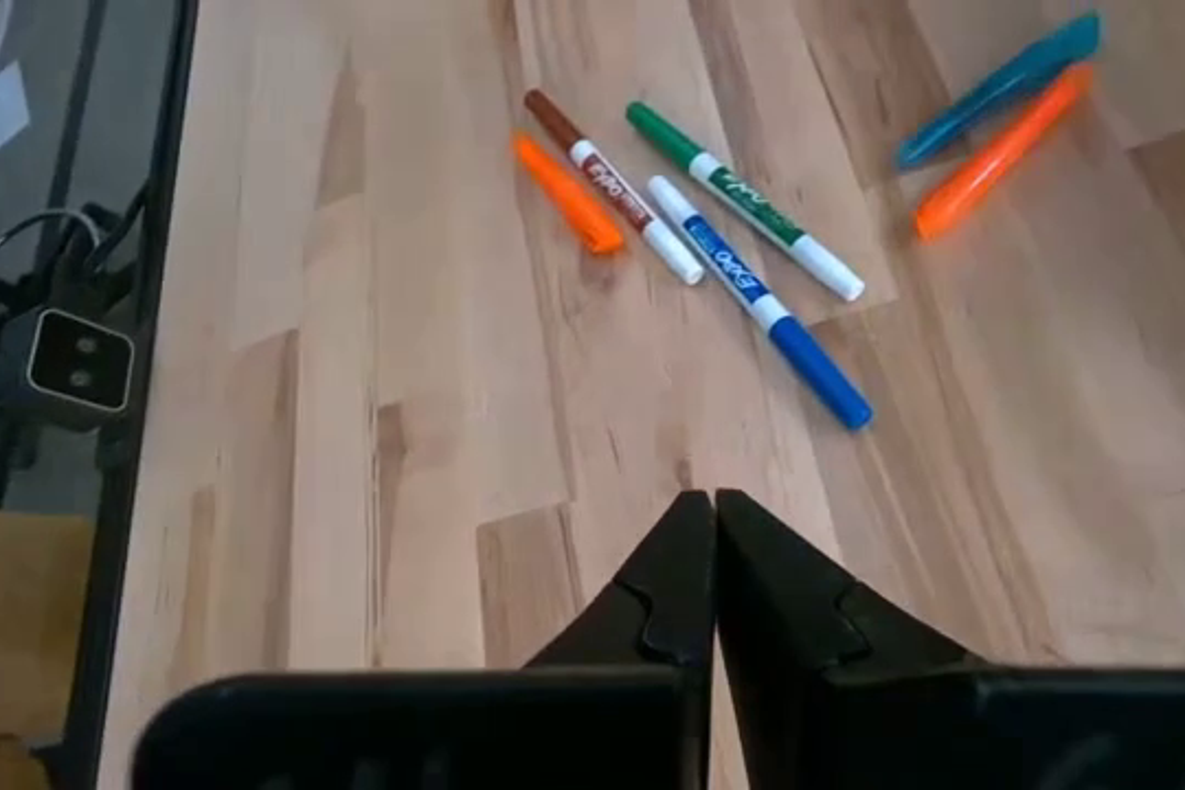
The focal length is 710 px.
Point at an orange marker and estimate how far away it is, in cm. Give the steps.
Position in the image: (946, 207)
Edges: (919, 231), (1091, 71)
Size in pixels = √((1091 - 919)² + (231 - 71)²) = 235 px
Actual size ≈ 8.8 cm
Distance = focal length × actual size / size in pixels = 710 × 8.8 / 235 = 26.6 cm
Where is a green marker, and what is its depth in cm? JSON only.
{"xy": [668, 139], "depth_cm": 30.0}
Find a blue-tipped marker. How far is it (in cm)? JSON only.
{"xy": [1028, 73], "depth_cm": 26.1}
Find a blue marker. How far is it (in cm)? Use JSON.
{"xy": [791, 336], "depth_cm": 25.0}
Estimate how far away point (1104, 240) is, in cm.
23.8
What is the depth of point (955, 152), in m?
0.266
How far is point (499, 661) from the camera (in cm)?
25.3
